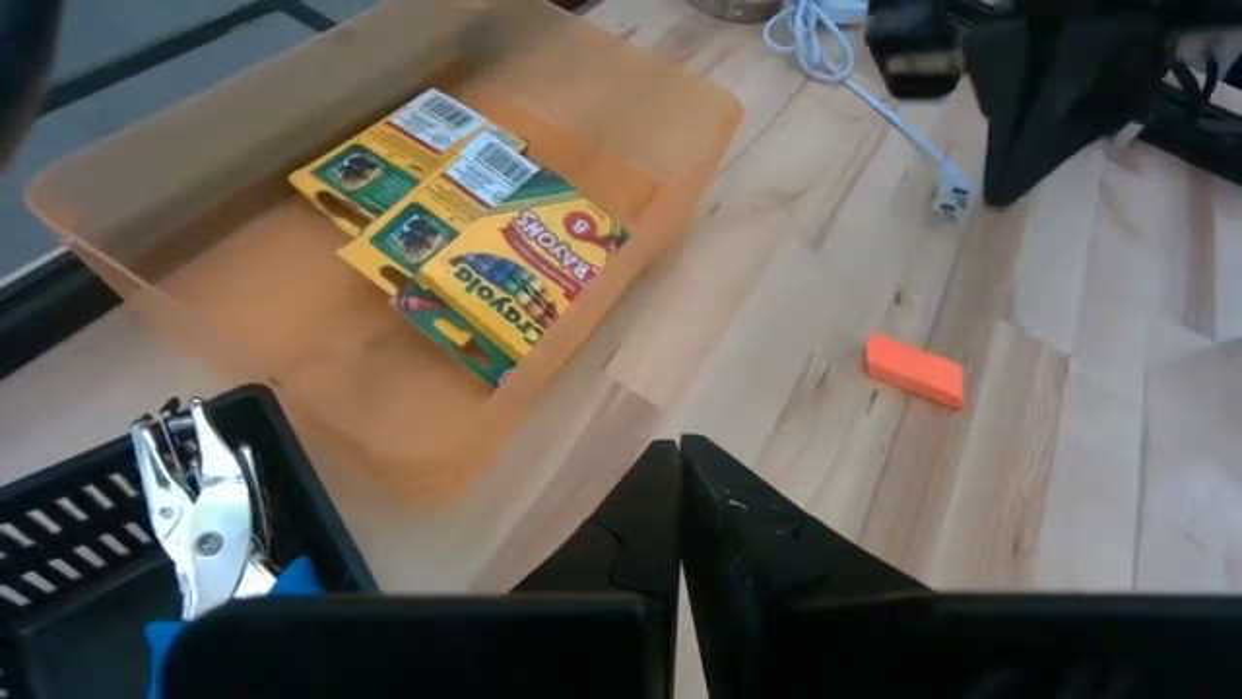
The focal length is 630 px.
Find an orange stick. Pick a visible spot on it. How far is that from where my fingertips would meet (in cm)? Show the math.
Where the fingertips would meet: at (683, 465), depth ≈ 11.0 cm
Orange stick: at (903, 366), depth ≈ 32.0 cm
Ahead = object depth - fingertip depth = 32.0 - 11.0 = 21.0 cm
Right of the fingertips ≈ 13.2 cm
Down from the fingertips ≈ -1.4 cm
Straight-line distance = √(ahead² + right² + down²) = √(21.0² + 13.2² + (-1.4)²) = 24.8 cm
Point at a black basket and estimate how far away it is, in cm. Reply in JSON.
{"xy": [88, 583], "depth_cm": 21.0}
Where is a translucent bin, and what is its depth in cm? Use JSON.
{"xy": [169, 204], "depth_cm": 27.2}
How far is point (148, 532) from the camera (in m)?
0.21
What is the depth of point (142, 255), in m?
0.27
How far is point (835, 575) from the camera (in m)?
0.06
